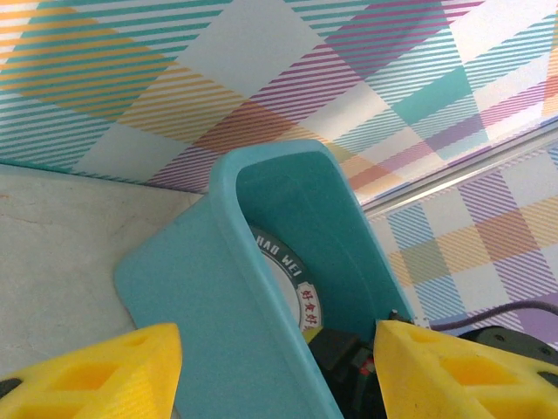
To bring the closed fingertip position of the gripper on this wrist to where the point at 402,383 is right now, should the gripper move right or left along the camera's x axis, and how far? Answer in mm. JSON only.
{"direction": "right", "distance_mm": 28}

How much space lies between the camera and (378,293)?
0.40 m

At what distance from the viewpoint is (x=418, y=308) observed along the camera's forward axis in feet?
2.65

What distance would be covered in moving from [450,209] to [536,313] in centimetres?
26.3

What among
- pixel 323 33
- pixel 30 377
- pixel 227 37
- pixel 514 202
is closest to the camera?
pixel 30 377

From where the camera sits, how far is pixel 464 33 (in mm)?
329

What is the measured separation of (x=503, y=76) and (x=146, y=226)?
477 millimetres

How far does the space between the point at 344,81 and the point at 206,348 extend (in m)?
0.28

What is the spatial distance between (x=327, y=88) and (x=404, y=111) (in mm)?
152

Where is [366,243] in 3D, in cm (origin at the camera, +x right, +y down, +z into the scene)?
(10.6, 3.8, 39.3)

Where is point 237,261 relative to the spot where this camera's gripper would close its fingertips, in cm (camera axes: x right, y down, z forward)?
(-2.4, -0.3, 12.3)

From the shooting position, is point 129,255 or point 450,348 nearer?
point 450,348

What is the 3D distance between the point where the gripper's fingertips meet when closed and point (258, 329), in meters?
0.14

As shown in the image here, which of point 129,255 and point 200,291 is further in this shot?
point 129,255

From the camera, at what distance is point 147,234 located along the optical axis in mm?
378

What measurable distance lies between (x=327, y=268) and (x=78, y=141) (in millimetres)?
303

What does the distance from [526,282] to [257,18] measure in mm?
745

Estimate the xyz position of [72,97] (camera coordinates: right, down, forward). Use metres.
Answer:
(-0.156, -0.088, 0.262)

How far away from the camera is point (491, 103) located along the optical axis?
0.50 metres

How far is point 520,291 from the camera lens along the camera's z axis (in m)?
0.69

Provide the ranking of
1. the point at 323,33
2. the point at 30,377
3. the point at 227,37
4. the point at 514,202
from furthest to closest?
the point at 514,202
the point at 323,33
the point at 227,37
the point at 30,377

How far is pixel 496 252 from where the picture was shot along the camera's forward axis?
72.4cm

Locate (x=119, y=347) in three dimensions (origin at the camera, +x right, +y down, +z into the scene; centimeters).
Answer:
(-3.4, 3.0, 7.5)

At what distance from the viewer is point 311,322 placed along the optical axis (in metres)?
0.41

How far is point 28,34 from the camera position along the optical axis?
20.7 cm

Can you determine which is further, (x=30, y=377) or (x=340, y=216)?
(x=340, y=216)

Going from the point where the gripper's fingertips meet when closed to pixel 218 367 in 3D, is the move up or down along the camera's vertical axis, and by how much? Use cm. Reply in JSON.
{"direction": "down", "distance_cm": 8.6}
